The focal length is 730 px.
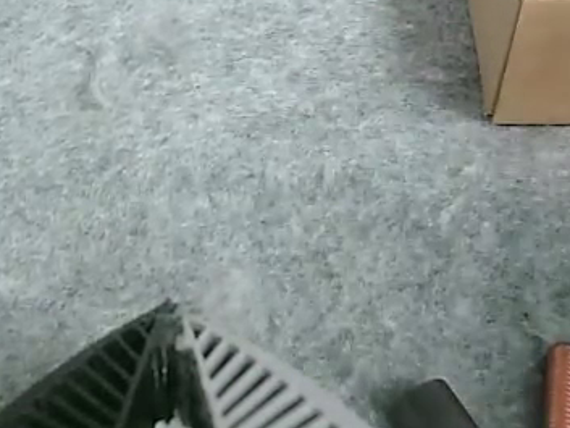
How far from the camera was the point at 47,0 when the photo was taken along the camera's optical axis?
31.8 centimetres

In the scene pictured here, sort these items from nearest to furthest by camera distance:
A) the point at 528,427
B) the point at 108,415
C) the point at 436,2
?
the point at 108,415, the point at 528,427, the point at 436,2

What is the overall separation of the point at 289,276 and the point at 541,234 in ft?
0.247

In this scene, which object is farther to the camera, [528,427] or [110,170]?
[110,170]

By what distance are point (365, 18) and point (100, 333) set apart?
0.542 feet

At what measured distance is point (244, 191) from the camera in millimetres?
241

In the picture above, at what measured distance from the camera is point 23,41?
30.1 cm

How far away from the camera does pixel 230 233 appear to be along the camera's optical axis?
230 millimetres

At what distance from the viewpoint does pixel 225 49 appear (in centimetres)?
28.8

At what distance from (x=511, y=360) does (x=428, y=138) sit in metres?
0.083

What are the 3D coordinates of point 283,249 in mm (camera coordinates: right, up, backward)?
(-1, -11, -226)

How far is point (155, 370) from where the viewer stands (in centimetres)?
11.7

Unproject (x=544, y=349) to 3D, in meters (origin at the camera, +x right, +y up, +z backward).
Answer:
(0.069, -0.036, -0.202)

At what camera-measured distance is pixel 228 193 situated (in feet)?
0.789

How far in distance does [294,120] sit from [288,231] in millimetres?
49

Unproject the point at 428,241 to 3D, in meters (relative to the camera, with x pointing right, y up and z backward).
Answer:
(0.043, -0.008, -0.225)

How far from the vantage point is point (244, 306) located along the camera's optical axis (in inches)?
8.42

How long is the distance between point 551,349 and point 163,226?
0.118 meters

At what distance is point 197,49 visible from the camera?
0.289 metres

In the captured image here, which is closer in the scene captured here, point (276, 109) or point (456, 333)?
point (456, 333)

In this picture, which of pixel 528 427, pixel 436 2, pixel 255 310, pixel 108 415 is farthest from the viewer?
pixel 436 2

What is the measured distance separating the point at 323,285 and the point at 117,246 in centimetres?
6.7

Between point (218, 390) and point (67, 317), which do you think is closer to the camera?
point (218, 390)
